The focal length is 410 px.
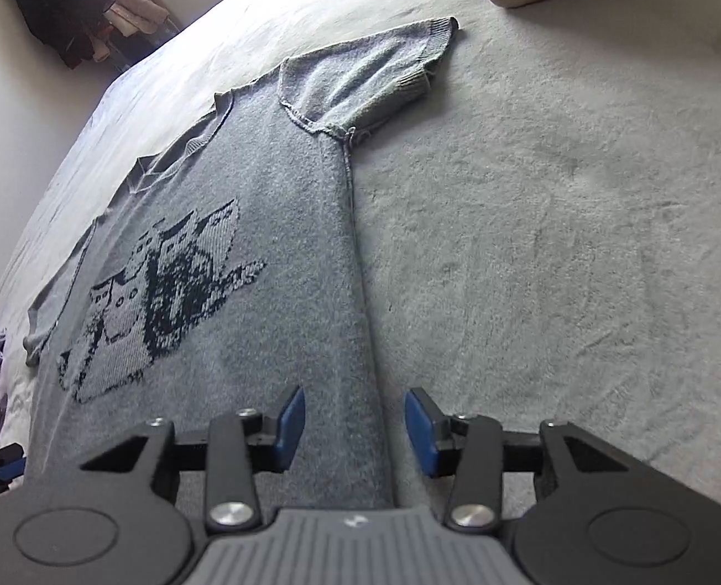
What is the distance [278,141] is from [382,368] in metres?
0.220

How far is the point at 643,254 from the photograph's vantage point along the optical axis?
0.438 ft

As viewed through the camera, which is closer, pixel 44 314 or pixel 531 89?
pixel 531 89

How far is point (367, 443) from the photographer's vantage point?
0.151 m

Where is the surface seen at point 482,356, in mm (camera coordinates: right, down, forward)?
(47, 24, 152)

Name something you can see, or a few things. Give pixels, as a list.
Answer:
- stand (1, 415)

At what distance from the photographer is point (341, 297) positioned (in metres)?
0.196

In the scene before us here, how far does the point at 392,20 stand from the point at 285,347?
0.335 meters

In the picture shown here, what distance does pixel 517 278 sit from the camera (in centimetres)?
15.9

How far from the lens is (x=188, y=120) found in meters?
0.497

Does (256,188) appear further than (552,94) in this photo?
Yes

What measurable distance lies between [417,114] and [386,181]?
0.058 metres

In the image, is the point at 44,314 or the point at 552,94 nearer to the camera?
the point at 552,94

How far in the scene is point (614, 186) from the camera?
154 millimetres

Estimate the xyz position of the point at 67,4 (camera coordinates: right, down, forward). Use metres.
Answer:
(-1.606, -1.604, 1.388)

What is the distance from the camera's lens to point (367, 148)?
250 millimetres

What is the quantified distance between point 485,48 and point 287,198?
0.593 feet

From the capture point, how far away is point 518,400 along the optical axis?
0.136m
